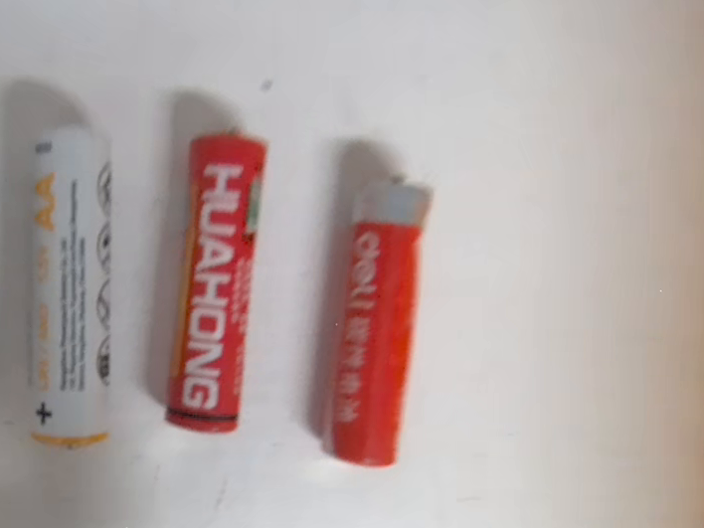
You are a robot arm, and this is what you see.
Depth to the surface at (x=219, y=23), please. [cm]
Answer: Close to 12.6 cm.
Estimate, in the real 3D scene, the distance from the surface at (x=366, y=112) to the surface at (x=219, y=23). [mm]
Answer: Close to 32 mm.
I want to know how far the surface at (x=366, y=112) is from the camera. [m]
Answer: 0.139 m or so.
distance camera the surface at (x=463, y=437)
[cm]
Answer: Somewhere near 14.8 cm.
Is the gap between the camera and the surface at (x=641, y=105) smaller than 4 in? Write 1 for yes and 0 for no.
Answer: 0
